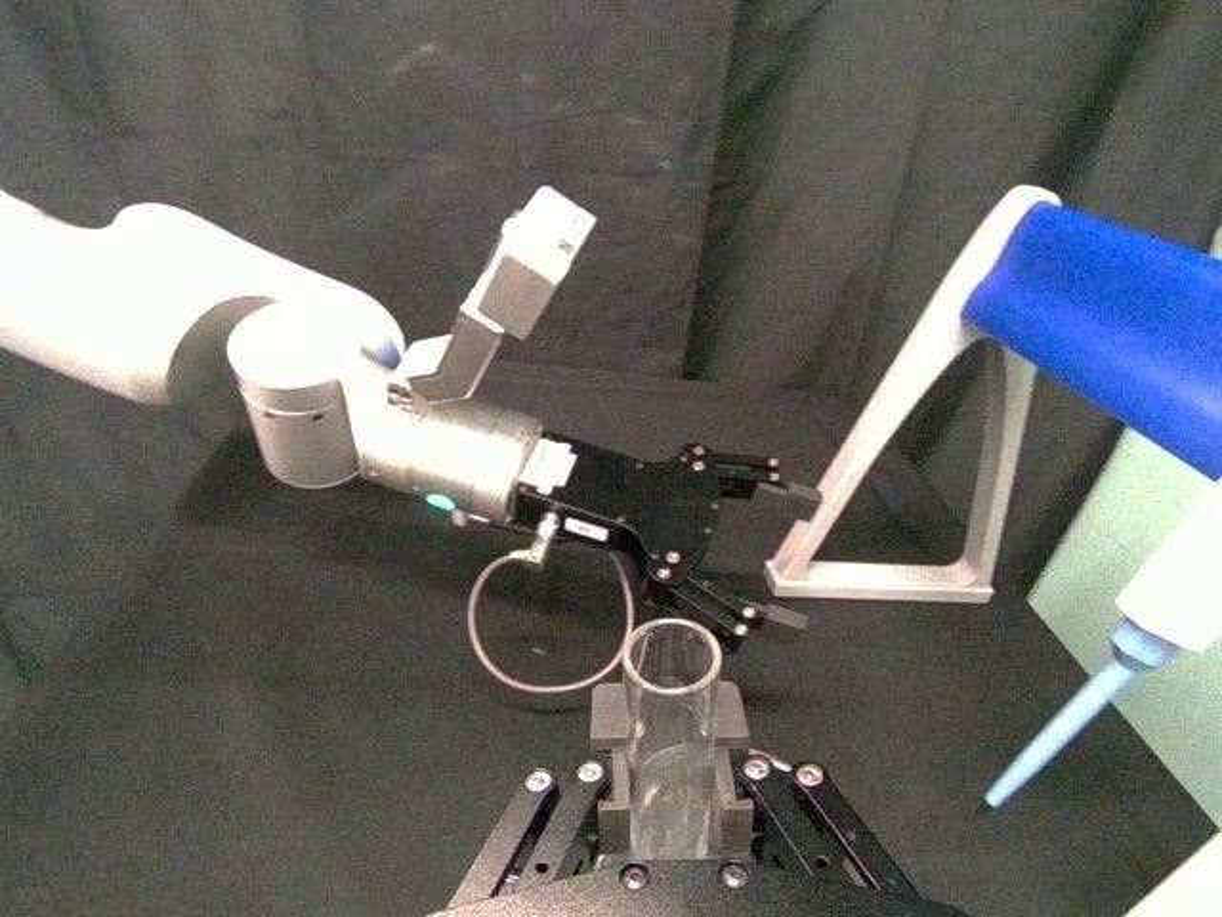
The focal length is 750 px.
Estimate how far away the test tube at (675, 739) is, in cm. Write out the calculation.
Real size ~ 1.9 cm
Opposite edges: (629, 739), (715, 739)
Size in pixels = 715 - 629 = 86 px
Depth = focal length * real size / size in pixels = 750 * 1.9 / 86 = 16.6 cm
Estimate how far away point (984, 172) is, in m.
0.733
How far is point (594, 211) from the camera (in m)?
0.744
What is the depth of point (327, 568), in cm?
47.7
